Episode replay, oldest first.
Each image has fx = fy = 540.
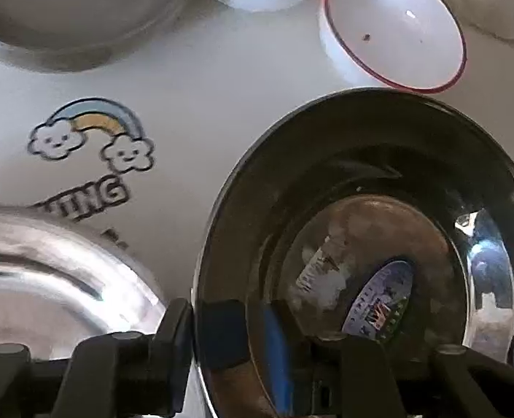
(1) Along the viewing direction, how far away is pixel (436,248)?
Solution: About 20.7 cm
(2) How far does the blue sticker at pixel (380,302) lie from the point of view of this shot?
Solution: About 19.7 cm
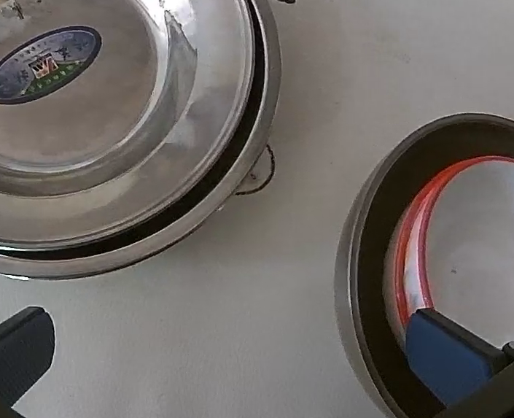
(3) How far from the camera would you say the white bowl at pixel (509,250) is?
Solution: About 19.7 cm
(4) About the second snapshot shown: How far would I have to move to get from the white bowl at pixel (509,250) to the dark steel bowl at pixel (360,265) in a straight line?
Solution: About 7.1 cm
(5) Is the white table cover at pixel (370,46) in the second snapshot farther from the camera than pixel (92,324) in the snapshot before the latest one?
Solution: Yes
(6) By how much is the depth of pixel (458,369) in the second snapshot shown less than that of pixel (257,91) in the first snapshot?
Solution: 18.7 cm
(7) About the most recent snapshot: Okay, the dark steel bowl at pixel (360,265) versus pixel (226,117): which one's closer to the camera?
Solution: The dark steel bowl at pixel (360,265)
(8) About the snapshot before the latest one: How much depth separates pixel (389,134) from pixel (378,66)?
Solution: About 13.3 cm
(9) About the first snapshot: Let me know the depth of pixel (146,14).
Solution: About 24.3 cm
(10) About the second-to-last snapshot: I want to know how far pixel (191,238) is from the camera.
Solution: About 25.8 cm
